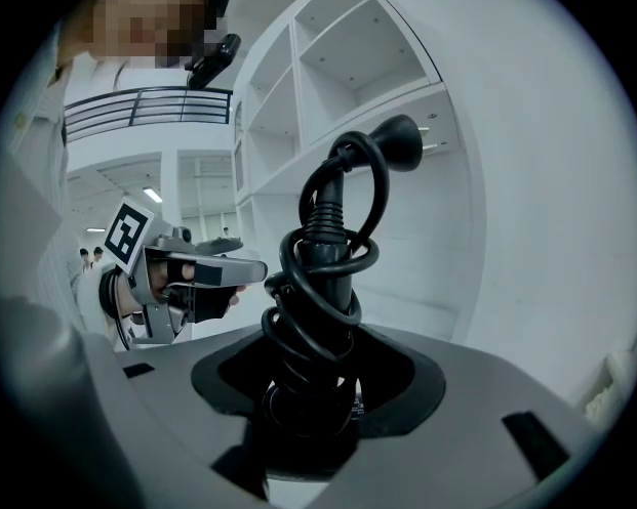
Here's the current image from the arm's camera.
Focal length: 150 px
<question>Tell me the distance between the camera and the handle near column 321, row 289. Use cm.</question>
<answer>9.0 centimetres</answer>
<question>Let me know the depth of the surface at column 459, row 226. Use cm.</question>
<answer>29.9 centimetres</answer>
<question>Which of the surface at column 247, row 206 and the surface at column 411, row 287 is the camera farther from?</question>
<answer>the surface at column 247, row 206</answer>
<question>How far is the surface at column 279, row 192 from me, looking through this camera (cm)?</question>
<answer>64.5 centimetres</answer>
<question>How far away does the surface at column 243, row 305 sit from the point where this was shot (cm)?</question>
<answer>65.9 centimetres</answer>
